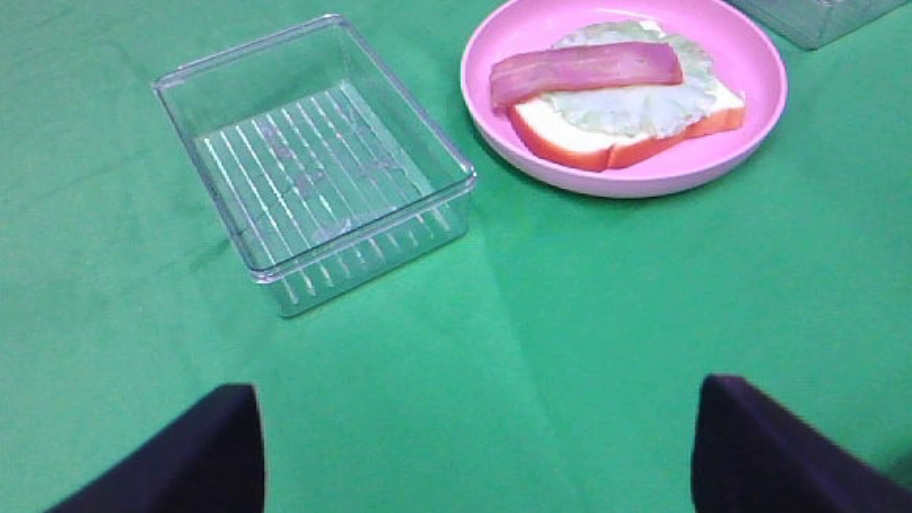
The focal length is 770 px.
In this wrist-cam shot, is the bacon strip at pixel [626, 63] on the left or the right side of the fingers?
Right.
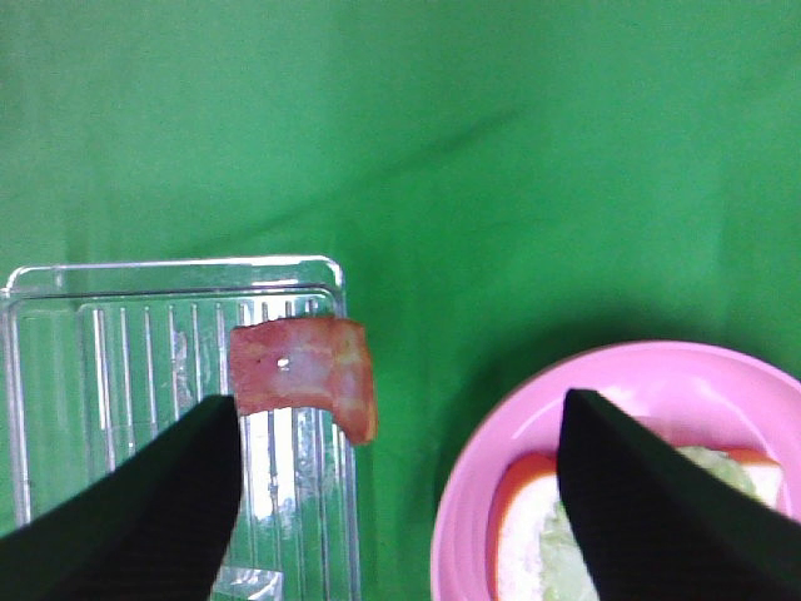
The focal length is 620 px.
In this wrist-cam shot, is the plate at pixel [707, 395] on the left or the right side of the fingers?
Right.
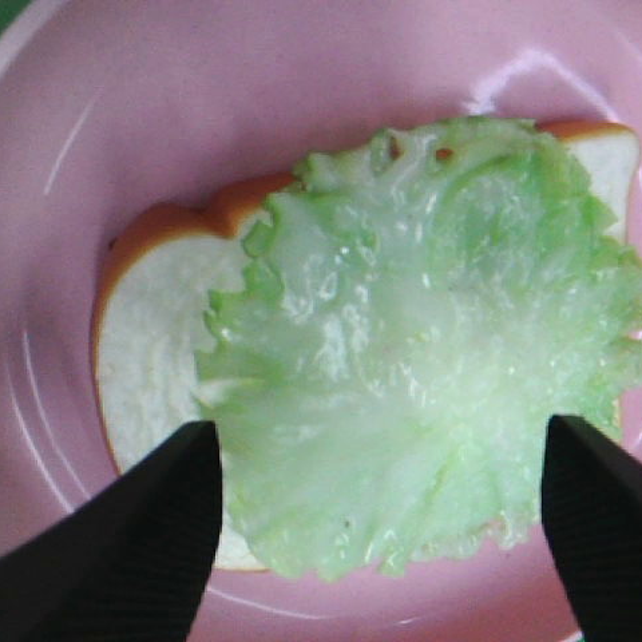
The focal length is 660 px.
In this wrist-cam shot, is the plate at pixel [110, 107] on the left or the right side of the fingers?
Left.
